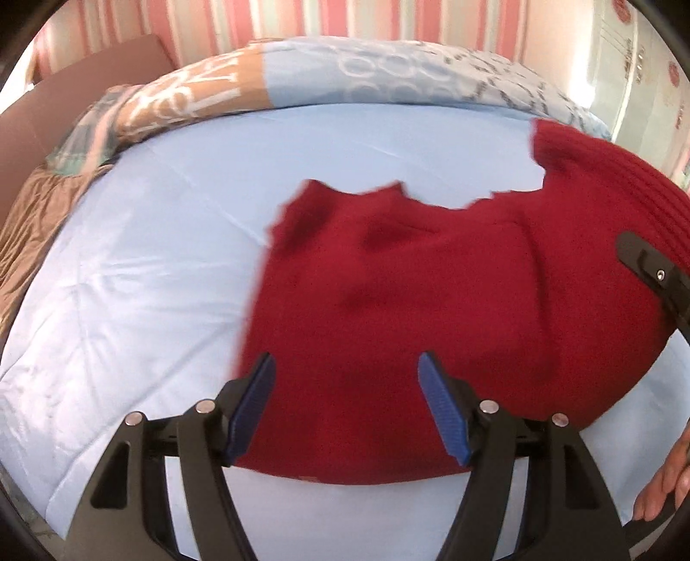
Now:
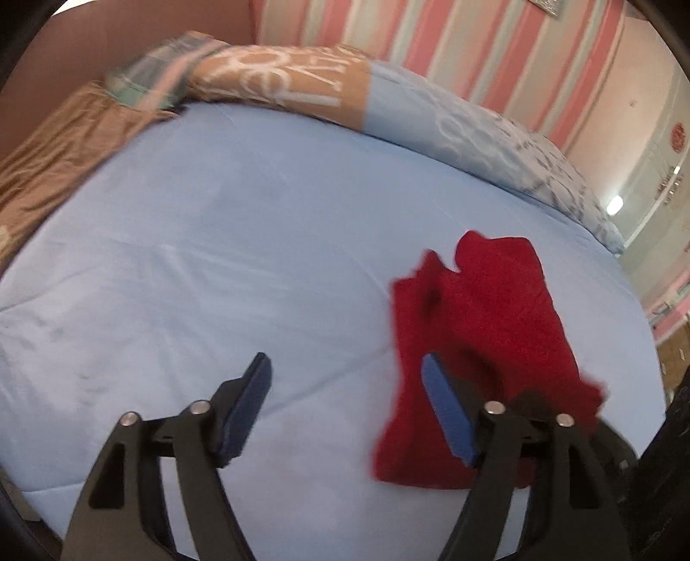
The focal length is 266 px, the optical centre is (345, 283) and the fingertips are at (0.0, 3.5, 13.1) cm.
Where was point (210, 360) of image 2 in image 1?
[111, 355]
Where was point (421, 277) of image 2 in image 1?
[290, 210]
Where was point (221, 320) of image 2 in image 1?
[121, 319]
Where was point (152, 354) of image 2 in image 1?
[81, 363]
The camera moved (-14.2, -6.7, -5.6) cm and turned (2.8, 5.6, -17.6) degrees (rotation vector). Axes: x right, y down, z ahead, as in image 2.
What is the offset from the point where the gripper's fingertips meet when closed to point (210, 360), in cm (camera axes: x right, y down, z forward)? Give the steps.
Same point in image 1: (111, 355)
Lens distortion: too large to triangulate
Estimated depth ≈ 21.3 cm
Right of the camera ≈ -12.3 cm
Down from the camera ≈ 7.0 cm
From the fingertips = (right, down, depth) - fingertips = (-12.3, 7.0, 21.3) - (0.0, 3.5, 13.1) = (-12.3, 3.5, 8.2) cm
Would closing now pinch that exact spot? no
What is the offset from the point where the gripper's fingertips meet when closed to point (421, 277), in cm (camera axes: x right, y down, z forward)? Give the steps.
Same point in image 1: (290, 210)
Lens distortion: small
Without the rotation = (290, 210) rotated by (-2.8, -5.6, 17.6) degrees = (287, 205)
Disparity in x = 287 - 421 = -134 px
Pixels from centre = 287 - 345 = -58 px
Depth = (focal length × move right - pixels from centre × move ahead) / disparity = (266 × (-14.2) - (-58) × (-5.6)) / (-134) = (-3777.2 - 324.8) / (-134) = -4102 / (-134) = 30.6 cm
Right of the camera ≈ 8.9 cm
Down from the camera ≈ -0.7 cm
From the fingertips = (right, down, depth) - fingertips = (8.9, -0.7, 30.6) - (0.0, 3.5, 13.1) = (8.9, -4.2, 17.5) cm
Would closing now pinch that exact spot? no
